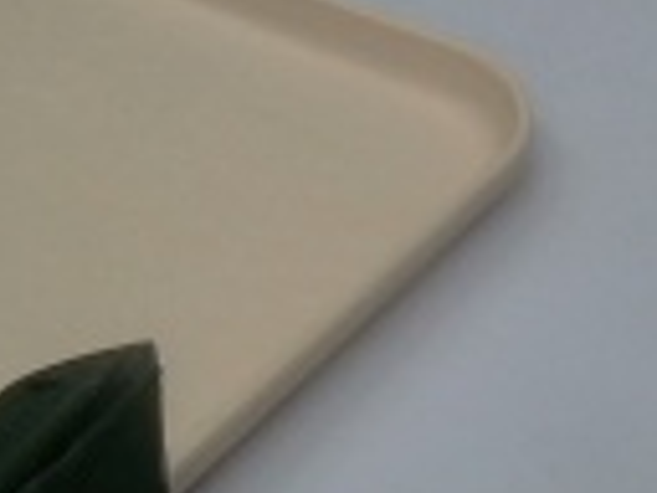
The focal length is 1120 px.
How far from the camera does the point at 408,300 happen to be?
0.218m

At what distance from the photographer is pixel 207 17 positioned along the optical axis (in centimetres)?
29.8

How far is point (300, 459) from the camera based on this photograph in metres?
0.190

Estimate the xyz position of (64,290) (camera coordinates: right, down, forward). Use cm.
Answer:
(-5.0, 0.9, 22.4)

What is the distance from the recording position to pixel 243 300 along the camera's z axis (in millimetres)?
218

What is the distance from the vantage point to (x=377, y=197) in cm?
24.0

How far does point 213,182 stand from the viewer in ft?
0.812

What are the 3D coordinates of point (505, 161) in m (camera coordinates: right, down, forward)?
(0.037, -0.017, 0.230)

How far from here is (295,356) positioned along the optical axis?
0.629 ft

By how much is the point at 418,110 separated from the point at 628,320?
0.078 metres

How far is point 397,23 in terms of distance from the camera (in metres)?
0.270

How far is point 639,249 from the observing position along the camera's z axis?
0.743 ft

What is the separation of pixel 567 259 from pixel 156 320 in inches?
3.23

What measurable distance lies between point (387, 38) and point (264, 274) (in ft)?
0.253

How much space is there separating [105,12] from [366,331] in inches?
5.25

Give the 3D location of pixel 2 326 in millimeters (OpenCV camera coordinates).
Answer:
(-60, 15, 217)

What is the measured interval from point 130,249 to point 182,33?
0.269 ft
